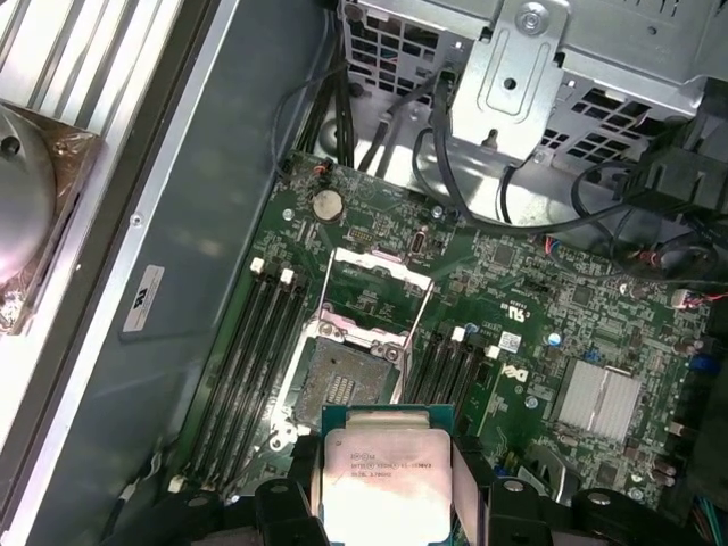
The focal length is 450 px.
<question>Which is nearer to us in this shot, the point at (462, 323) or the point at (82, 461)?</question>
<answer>The point at (82, 461) is in front.</answer>
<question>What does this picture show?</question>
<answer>A black gripper holds a processor in front of an open metal computer case with a green motherboard, an empty processor socket and several cables inside.</answer>
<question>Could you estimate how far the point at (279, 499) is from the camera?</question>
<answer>Roughly 103 millimetres.</answer>
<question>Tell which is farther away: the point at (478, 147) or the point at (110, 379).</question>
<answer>The point at (478, 147) sits farther back.</answer>
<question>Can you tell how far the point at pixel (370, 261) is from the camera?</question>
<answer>I'd say 255 millimetres.</answer>
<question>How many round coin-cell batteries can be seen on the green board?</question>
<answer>One</answer>
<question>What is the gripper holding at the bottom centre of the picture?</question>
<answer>A computer processor (CPU)</answer>
